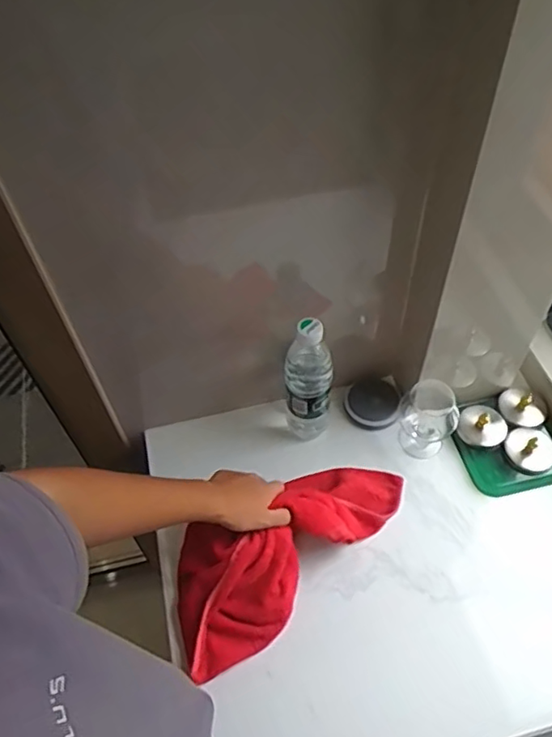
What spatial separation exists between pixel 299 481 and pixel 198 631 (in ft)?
0.791

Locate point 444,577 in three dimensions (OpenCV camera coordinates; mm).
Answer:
(217, 269, 748)

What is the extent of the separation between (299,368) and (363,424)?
0.182 m

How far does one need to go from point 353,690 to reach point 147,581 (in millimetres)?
999

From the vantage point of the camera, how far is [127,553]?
158.4 centimetres

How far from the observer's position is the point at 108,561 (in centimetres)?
157.0

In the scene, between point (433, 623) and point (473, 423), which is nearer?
point (433, 623)

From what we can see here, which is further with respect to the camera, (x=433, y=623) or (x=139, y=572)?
(x=139, y=572)

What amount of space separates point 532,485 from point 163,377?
0.557 m

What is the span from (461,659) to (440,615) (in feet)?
0.173

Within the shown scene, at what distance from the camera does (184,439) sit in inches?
35.91

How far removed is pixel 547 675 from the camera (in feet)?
2.234

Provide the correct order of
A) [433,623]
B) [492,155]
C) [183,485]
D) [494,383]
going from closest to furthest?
[492,155], [183,485], [433,623], [494,383]

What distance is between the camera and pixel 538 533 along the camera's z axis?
78.0 centimetres

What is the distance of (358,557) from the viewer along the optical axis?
769mm

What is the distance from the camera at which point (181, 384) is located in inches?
35.12

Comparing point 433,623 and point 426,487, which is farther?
point 426,487

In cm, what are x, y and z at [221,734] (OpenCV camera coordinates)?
(-6.2, 41.8, 66.2)

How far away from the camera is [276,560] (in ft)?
2.341

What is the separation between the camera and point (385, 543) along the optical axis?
0.780 metres

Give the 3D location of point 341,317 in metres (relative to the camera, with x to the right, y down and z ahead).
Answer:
(0.113, -0.088, 1.007)

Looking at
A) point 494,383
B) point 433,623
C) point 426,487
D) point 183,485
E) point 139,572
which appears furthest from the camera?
point 139,572

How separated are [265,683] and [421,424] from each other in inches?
15.80
